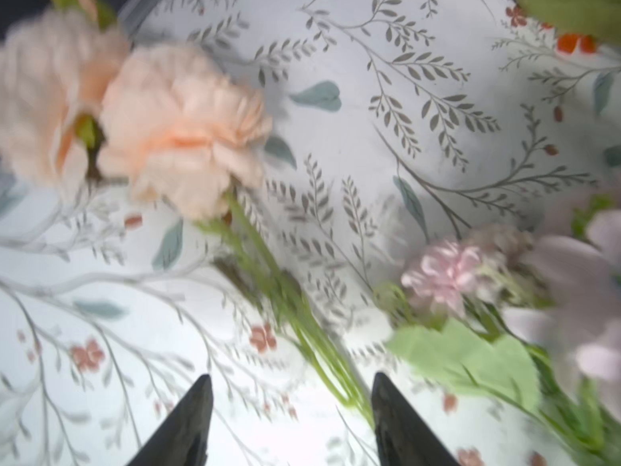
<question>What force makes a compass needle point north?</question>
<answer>Magnetism, from Earth's magnetic field</answer>
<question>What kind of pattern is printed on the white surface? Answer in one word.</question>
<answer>Floral</answer>
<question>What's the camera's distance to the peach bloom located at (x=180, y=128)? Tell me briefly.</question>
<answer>Close to 10.3 centimeters.</answer>
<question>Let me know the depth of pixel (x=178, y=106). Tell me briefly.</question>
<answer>10.1 centimeters.</answer>
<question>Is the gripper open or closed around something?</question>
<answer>The gripper is open, with a gap between its two dark fingers.</answer>
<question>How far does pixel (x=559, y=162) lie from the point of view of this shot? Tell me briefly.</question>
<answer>Estimated at 17.9 centimeters.</answer>
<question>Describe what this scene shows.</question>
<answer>Peach blooms on green stems lie at the left, and a group of pink and pale flowers with green leaves is at the right. They rest on a white surface printed with leafy sprigs and small flowers. Two dark gripper fingers reach in from the bottom edge.</answer>
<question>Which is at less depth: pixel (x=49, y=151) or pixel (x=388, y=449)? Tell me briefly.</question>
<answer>Should be pixel (x=388, y=449).</answer>
